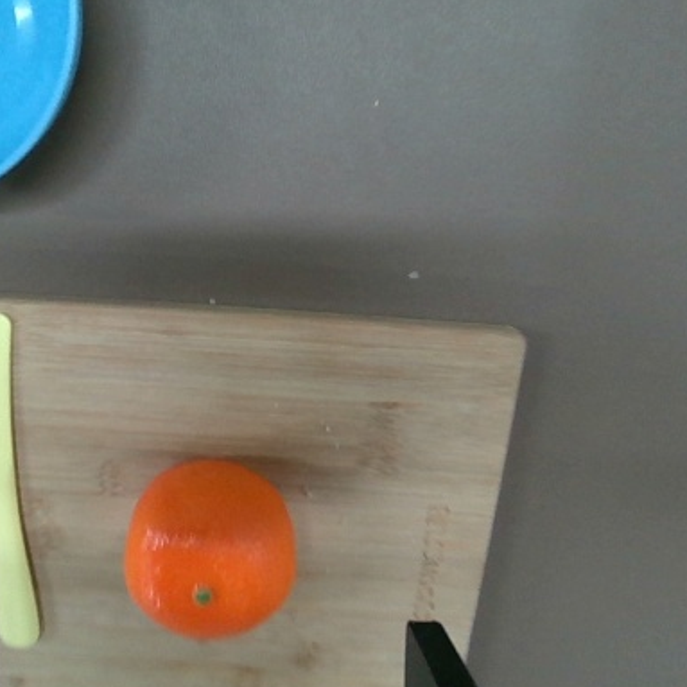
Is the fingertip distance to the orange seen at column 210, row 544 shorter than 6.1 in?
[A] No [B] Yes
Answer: B
